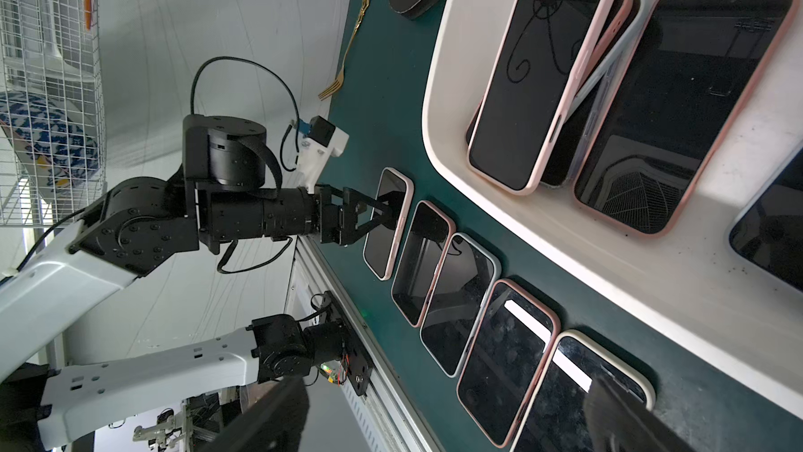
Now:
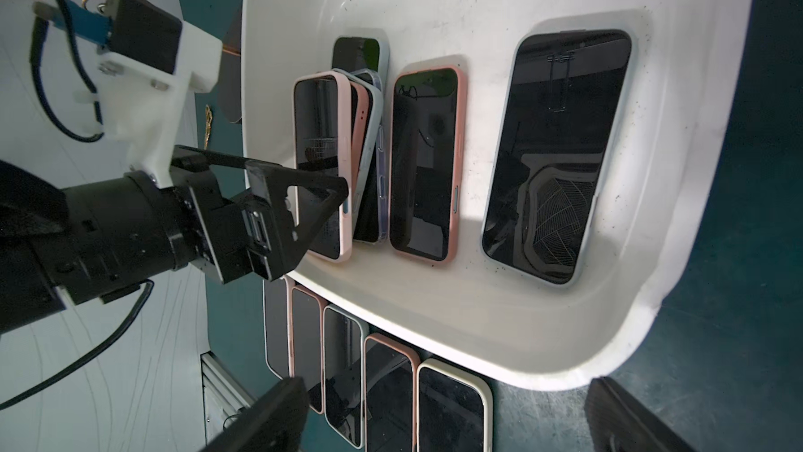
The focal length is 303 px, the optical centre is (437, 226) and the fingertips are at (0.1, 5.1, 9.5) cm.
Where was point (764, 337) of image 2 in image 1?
out of view
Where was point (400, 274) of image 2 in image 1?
[584, 229]
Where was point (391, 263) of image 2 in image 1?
[571, 215]
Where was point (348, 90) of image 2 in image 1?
out of view
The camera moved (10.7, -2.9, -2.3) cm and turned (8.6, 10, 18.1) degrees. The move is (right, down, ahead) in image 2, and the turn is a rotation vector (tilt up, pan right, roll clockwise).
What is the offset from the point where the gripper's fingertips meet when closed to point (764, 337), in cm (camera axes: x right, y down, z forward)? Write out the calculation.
In image 1: out of view, so can't triangulate
Estimated depth ≈ 15.7 cm
Right of the camera ≈ 17.0 cm
Down from the camera ≈ 5.4 cm
Offset = (right, down, depth) - fingertips = (17.0, 5.4, 15.7) - (0.1, 5.1, 9.5) = (16.9, 0.3, 6.2) cm
Would the fingertips close on that exact spot? no
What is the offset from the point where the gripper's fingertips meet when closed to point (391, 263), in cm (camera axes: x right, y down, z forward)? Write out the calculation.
In image 1: (571, 215)
Lens distortion: small
Corrected for the turn = (571, 215) rotated by (-8.6, -10, -18.1) degrees = (510, 229)
Parallax in x = 510 - 391 = 119 px
Pixels from centre = 510 - 437 = 73 px
Depth = (focal length × move right - pixels from centre × move ahead) / parallax = (303 × 10.7 - 73 × (-2.3)) / 119 = (3242.1 - (-167.9)) / 119 = 3410 / 119 = 28.7 cm
Right of the camera ≈ -4.4 cm
Down from the camera ≈ 3.2 cm
Offset = (right, down, depth) - fingertips = (-4.4, 3.2, 28.7) - (0.1, 5.1, 9.5) = (-4.5, -1.9, 19.2) cm
Would the fingertips close on that exact spot? no
